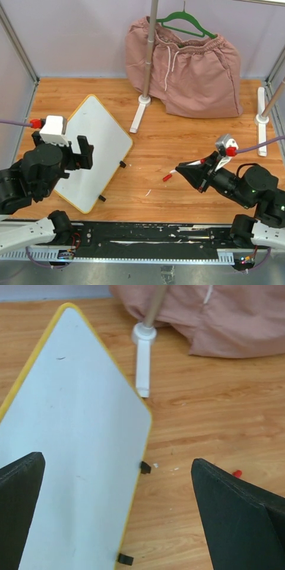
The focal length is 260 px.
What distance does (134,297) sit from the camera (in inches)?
21.72

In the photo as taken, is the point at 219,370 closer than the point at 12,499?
No

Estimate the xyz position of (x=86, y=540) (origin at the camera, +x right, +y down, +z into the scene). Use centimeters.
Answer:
(-7.5, 15.0, 33.3)

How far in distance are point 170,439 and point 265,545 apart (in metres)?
0.458

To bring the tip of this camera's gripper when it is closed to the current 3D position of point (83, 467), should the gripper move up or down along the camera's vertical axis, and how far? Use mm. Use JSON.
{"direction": "down", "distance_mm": 33}

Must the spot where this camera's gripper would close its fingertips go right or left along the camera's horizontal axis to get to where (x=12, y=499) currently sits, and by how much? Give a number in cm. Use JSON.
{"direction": "left", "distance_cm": 4.0}

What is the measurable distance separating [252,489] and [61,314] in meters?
0.295

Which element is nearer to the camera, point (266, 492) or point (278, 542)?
point (278, 542)

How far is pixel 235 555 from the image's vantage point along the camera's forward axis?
0.316 ft

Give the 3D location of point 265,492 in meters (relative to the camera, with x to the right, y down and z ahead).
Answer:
(0.045, 0.024, 0.099)

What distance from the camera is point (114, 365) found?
15.86 inches

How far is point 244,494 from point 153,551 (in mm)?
389

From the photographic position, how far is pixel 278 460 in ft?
1.841

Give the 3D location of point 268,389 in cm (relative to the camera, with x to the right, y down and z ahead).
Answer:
(30.1, -9.2, 64.4)

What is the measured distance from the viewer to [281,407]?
2.055 feet

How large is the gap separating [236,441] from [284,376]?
0.804 feet

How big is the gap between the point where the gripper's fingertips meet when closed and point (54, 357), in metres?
0.198

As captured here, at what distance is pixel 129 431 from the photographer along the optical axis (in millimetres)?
438

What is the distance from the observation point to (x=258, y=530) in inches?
3.22

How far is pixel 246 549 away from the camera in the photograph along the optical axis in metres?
0.089

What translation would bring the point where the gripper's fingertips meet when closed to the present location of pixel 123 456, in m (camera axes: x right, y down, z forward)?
(-0.016, 0.027, 0.272)

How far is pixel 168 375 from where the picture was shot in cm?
60.8

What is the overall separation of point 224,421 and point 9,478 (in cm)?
53.3

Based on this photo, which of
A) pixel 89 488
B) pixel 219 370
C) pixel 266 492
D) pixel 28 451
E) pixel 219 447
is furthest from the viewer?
pixel 219 370

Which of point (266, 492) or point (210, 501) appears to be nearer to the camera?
point (266, 492)

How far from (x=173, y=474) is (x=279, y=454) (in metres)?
0.240

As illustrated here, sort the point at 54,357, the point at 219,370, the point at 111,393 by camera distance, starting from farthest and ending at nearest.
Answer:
the point at 219,370, the point at 111,393, the point at 54,357
